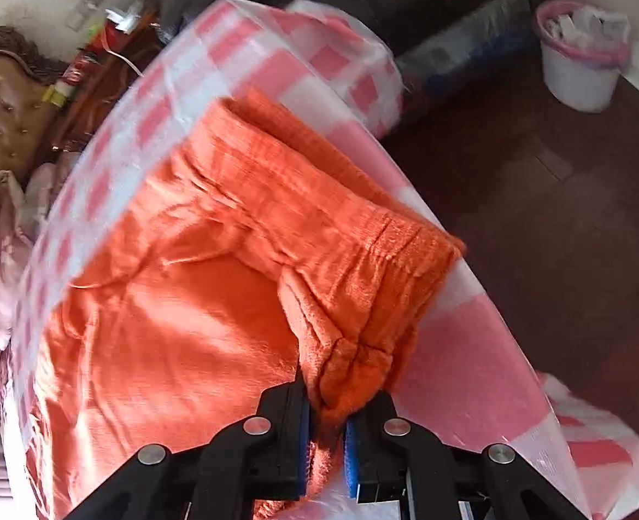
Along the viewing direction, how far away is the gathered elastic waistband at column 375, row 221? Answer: 11.5cm
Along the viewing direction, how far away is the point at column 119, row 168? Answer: 30.6cm
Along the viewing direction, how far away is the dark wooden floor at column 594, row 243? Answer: 53.3cm
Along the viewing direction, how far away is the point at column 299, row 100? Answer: 18.9cm
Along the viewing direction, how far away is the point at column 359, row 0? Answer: 44.1cm
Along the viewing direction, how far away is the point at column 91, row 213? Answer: 32.2cm
